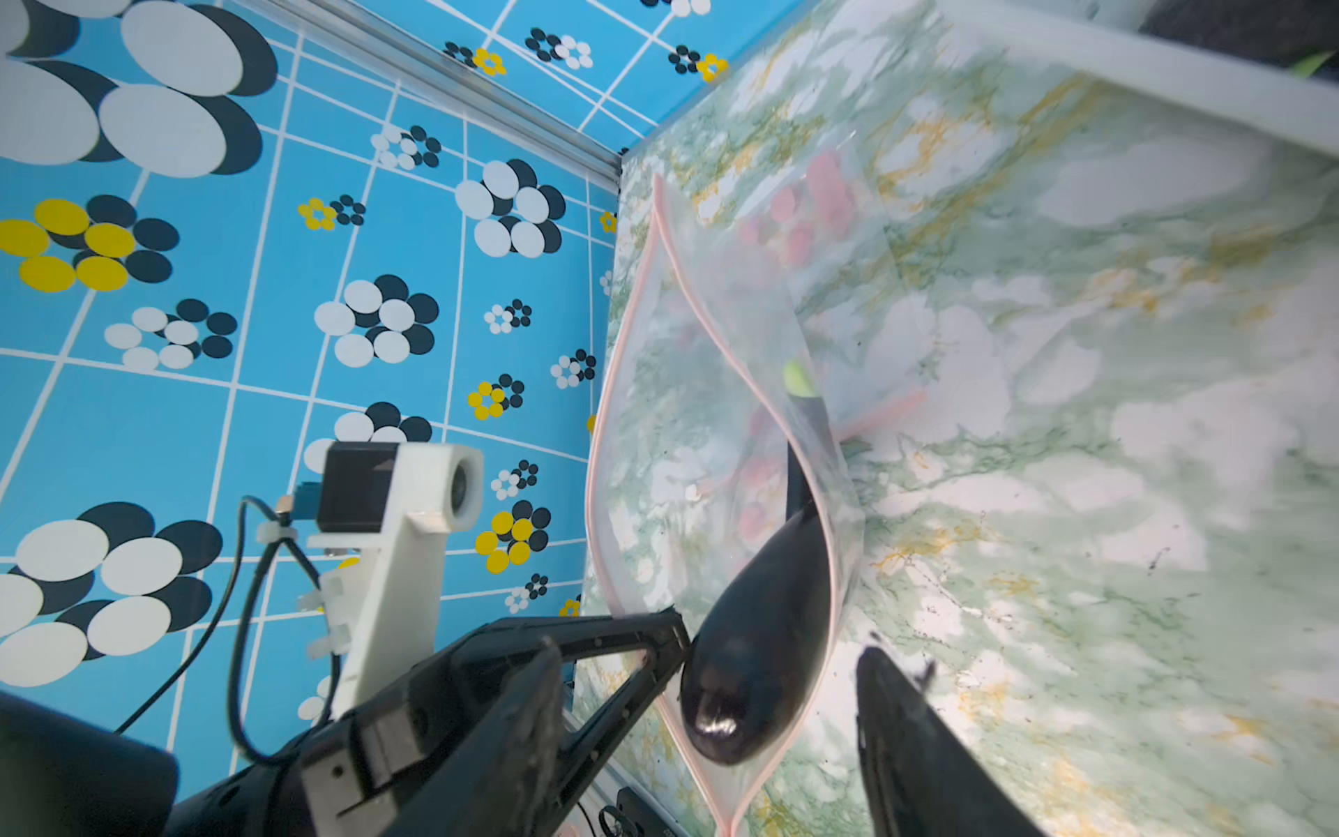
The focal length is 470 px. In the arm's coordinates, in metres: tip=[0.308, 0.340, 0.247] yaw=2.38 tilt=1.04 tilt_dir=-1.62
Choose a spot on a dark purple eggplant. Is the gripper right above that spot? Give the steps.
Dark purple eggplant: pixel (736, 722)
Going straight down, the gripper lands at: (1034, 594)
Gap right in the image: about -0.035 m
Gap up in the image: about -0.026 m
Image right, in the arm's axes = (cos(yaw), sin(yaw)) = (cos(2.38), sin(2.38)) = (-0.724, 0.690)
Image up, in the arm's axes = (-sin(yaw), cos(yaw)) = (-0.690, -0.724)
Move = gap right * image right + gap up * image up = -0.035 * (-0.724, 0.690) + (-0.026) * (-0.690, -0.724) = (0.043, -0.005) m
Target = tip + move = (0.308, 0.340) + (0.043, -0.005) = (0.351, 0.335) m
Length of the move = sqrt(0.043^2 + (-0.005)^2) = 0.043 m
Lined up (within 0.02 m)? 0.043 >= 0.02, so no
